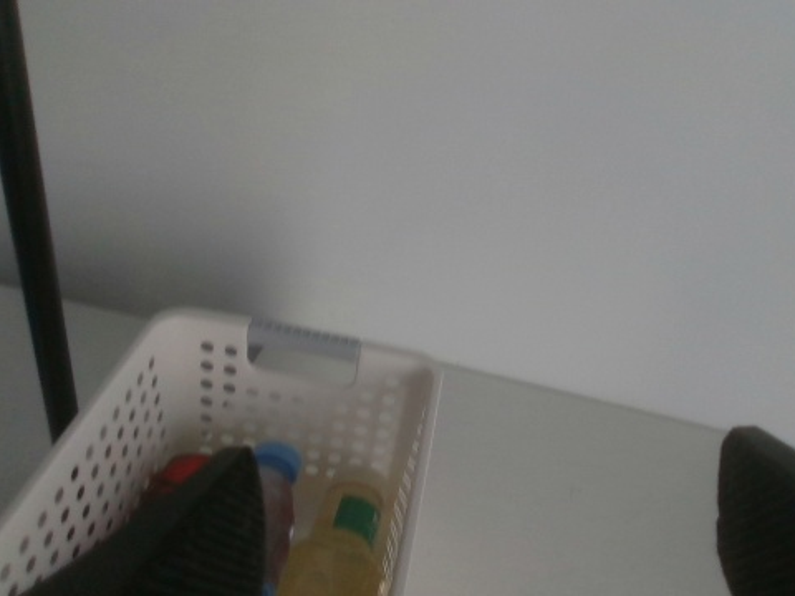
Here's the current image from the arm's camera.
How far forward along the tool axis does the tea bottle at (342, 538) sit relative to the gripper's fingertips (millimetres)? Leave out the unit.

274

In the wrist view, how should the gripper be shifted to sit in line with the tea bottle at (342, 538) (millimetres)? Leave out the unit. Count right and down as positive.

[-85, 236]

